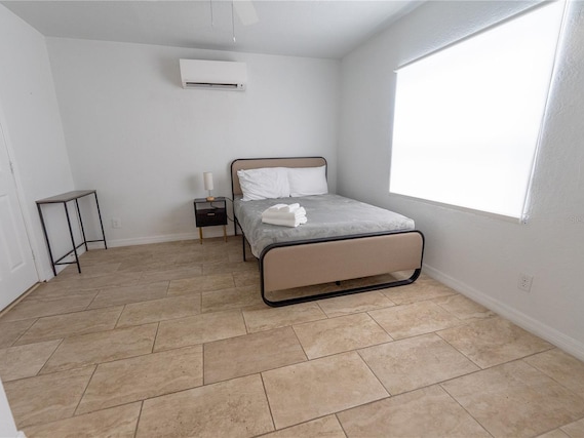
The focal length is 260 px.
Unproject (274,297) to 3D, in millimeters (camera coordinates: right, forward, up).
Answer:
(-153, 2143, -659)

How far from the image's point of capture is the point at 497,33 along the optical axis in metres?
1.82

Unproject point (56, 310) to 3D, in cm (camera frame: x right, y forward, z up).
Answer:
(-185, 193, -72)

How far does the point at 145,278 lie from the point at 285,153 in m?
2.44

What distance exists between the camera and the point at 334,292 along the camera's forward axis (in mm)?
2175

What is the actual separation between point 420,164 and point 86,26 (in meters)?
3.60

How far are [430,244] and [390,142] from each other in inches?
45.8

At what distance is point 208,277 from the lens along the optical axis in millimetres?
2472

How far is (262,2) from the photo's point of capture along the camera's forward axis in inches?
88.5

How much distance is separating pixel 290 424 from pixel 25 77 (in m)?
3.59

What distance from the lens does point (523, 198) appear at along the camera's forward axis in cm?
178

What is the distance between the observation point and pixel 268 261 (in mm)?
1851

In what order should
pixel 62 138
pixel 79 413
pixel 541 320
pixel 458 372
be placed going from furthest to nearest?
pixel 62 138
pixel 541 320
pixel 458 372
pixel 79 413

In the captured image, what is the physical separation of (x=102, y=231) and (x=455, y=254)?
3.96 m

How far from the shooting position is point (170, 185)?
337 cm

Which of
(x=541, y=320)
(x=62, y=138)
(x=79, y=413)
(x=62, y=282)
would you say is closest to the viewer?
(x=79, y=413)

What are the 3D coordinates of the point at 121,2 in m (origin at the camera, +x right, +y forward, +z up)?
(-1.48, 2.15, 1.87)

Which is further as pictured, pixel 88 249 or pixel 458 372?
pixel 88 249

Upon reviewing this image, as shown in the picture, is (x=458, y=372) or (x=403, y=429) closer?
(x=403, y=429)

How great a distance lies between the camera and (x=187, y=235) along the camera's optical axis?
3588mm

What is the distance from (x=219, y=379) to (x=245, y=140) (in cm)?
294

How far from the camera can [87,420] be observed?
112cm

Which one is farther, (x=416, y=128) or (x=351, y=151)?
(x=351, y=151)
